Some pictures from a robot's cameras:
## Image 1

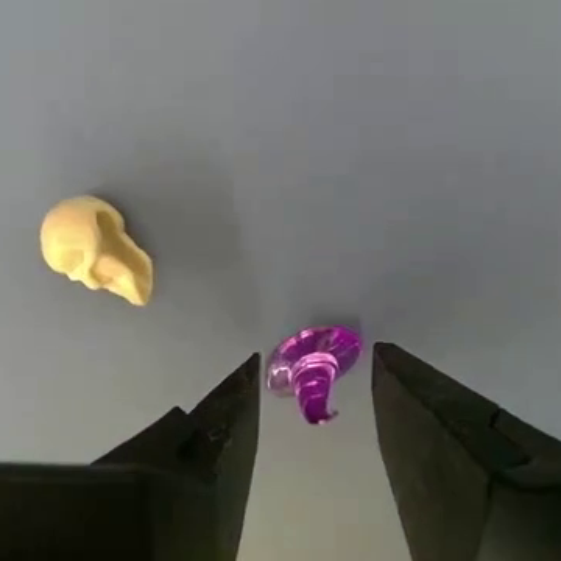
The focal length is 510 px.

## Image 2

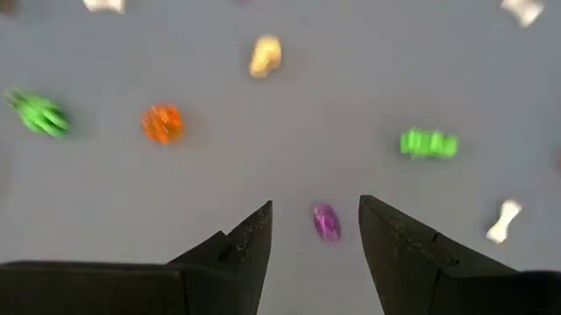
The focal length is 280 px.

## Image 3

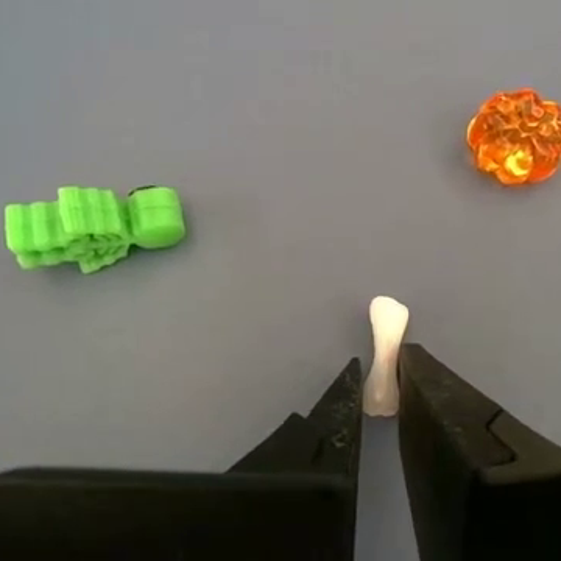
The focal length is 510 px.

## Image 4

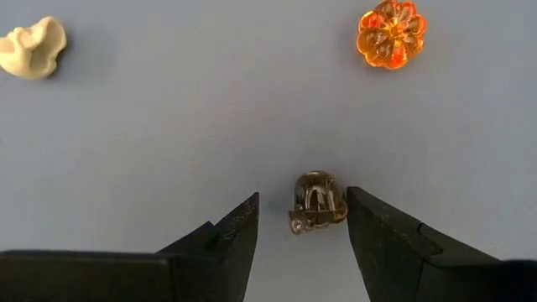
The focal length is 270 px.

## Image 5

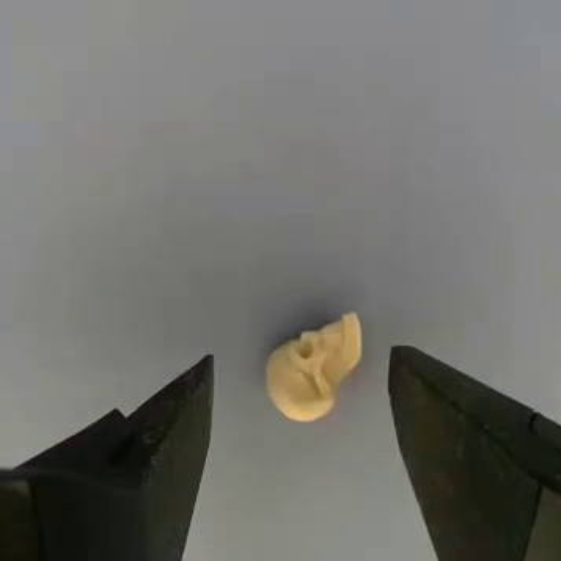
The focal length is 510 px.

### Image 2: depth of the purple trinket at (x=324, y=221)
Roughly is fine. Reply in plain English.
The z-distance from the camera to the purple trinket at (x=324, y=221) is 165 mm.

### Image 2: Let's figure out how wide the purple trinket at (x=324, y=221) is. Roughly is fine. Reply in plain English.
The width of the purple trinket at (x=324, y=221) is 15 mm.

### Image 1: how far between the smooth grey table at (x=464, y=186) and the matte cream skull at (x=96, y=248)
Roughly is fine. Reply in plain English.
The vector from the smooth grey table at (x=464, y=186) to the matte cream skull at (x=96, y=248) has a length of 72 mm.

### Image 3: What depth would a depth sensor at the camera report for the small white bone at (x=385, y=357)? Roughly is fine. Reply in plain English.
The small white bone at (x=385, y=357) appears at a camera distance of 103 mm.

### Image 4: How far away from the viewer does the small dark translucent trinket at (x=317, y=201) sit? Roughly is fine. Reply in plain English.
The small dark translucent trinket at (x=317, y=201) is at a depth of 96 mm.

